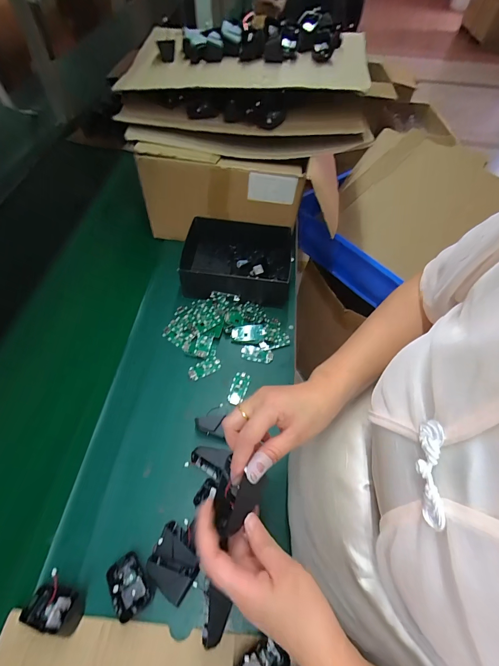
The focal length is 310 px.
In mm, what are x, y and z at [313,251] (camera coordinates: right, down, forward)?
(208, -265, 1012)

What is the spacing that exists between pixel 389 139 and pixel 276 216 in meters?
0.728

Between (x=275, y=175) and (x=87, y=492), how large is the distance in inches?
26.18

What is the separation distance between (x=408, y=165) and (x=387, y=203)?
0.128 meters

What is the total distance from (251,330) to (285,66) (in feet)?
2.036

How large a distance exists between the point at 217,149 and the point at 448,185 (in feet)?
2.942

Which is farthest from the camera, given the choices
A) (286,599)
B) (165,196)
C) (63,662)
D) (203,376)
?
(165,196)

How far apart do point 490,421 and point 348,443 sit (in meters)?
0.155

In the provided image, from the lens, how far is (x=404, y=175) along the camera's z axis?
3.484 ft

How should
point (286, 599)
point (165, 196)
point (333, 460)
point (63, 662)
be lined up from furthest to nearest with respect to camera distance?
point (165, 196) → point (63, 662) → point (333, 460) → point (286, 599)

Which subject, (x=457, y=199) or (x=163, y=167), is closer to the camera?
(x=163, y=167)

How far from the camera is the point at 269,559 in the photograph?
0.255 meters

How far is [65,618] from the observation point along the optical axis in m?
0.384

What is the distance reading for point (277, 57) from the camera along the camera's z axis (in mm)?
724

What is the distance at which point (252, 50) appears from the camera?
2.289ft

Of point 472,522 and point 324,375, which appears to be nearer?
point 472,522

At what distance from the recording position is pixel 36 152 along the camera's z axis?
1.120 m

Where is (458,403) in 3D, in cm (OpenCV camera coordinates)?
(13.0, 4.4, 19.1)

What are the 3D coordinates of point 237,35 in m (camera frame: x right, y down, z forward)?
(-0.028, -0.673, 0.699)

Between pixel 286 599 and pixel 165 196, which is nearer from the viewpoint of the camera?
pixel 286 599

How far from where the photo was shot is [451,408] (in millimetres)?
195

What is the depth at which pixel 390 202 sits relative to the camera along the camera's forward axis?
1.095m

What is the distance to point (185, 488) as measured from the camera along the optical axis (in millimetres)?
495
